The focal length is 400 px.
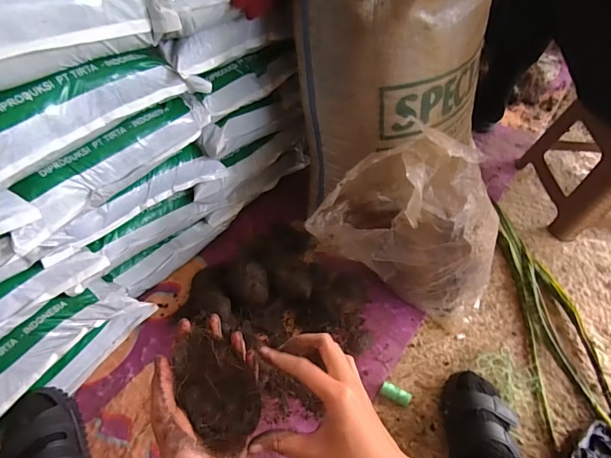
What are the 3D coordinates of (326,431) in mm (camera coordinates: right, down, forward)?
(17, 162, 321)

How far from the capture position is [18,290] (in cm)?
55.2

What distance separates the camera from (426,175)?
0.64 m

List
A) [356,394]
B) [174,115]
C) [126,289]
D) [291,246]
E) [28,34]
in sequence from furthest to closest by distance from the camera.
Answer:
[291,246] > [126,289] > [174,115] > [28,34] > [356,394]

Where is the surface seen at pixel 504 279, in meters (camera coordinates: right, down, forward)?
(0.417, 0.106, 0.843)

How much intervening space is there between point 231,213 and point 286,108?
0.25m

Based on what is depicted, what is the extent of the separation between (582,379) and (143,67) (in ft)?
2.95

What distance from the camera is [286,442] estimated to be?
1.057 ft

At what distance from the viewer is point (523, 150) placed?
105.2 centimetres

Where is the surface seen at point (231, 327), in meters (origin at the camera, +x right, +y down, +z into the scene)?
(-0.132, 0.176, 0.718)

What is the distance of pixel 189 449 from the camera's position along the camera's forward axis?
32.0 cm

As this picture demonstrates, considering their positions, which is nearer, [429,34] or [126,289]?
[429,34]

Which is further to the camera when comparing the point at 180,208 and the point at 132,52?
the point at 180,208

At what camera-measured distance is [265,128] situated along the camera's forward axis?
81.7 centimetres

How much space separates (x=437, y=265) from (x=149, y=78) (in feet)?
1.74

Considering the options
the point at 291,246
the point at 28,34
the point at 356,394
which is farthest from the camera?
the point at 291,246

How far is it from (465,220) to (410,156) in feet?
0.45

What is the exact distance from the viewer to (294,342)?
362 mm

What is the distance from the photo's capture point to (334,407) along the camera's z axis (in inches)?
12.52

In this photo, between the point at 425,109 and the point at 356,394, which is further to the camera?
the point at 425,109

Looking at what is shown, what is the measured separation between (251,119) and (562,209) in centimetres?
70.6

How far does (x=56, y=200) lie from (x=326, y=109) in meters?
0.43

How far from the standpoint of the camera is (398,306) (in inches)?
31.35
